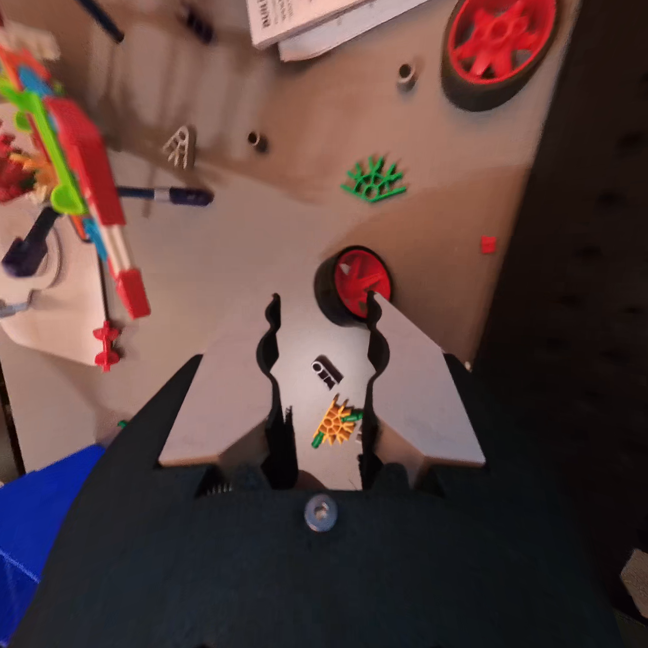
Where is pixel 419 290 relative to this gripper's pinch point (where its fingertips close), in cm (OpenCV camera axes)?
(5.7, -0.5, 1.3)

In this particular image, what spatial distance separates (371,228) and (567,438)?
152 mm

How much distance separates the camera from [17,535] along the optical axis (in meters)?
0.21

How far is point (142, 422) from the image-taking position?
0.07 m

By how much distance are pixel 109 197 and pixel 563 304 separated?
0.18 metres

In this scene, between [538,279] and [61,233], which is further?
[61,233]

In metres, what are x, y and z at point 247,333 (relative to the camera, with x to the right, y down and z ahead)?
(-0.029, 0.004, 0.102)

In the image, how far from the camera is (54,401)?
0.32 meters

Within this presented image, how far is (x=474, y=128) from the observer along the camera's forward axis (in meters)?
0.14

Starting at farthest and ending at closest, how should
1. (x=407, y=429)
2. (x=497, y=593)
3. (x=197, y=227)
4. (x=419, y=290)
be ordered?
1. (x=197, y=227)
2. (x=419, y=290)
3. (x=407, y=429)
4. (x=497, y=593)

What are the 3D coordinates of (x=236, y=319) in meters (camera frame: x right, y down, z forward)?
(-0.068, -0.003, 0.211)

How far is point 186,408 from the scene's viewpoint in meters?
0.07

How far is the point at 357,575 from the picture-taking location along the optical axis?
4.2 centimetres

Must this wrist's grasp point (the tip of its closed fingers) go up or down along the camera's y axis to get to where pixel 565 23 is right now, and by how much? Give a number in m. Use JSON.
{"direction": "up", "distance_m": 0.116}

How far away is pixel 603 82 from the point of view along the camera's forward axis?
0.11m

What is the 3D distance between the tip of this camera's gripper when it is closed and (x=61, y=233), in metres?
0.26

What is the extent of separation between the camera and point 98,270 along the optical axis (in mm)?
240

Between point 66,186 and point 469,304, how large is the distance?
0.654ft

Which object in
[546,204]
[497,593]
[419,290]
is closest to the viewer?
[497,593]

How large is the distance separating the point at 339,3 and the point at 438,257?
0.432 ft

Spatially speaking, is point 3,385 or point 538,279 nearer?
point 538,279

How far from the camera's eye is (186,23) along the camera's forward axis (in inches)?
6.50

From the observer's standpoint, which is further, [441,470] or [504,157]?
[504,157]

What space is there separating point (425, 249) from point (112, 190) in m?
0.14

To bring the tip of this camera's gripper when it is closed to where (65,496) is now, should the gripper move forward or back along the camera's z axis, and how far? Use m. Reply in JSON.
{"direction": "forward", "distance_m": 0.092}

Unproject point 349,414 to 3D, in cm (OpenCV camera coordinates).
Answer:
(1.8, 6.5, 19.4)

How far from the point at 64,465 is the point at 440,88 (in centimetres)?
43.2
